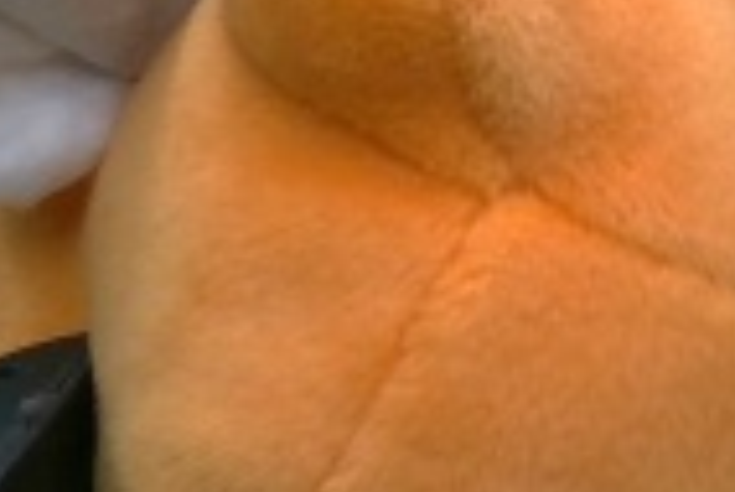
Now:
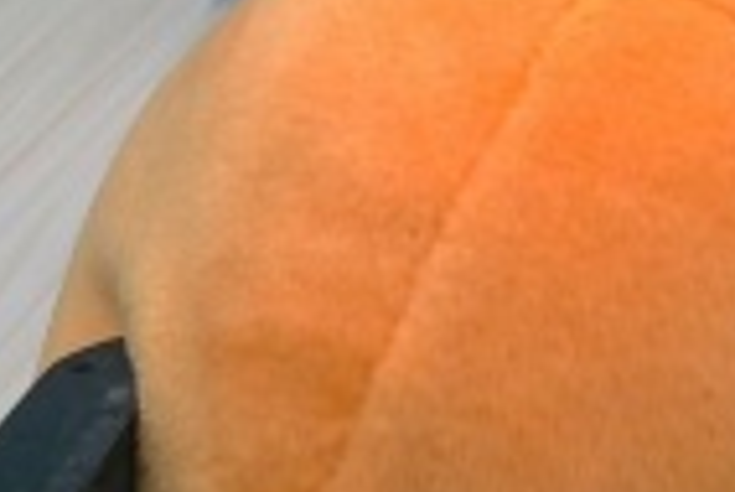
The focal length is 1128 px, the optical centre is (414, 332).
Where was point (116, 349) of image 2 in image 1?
on the gripper
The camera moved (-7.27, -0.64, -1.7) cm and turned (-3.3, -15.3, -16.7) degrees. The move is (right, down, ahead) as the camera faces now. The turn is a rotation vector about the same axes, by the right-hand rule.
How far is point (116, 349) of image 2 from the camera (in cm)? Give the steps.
Match in image 1: it moves with the camera, so can't triangulate
Estimated depth ≈ 9.0 cm
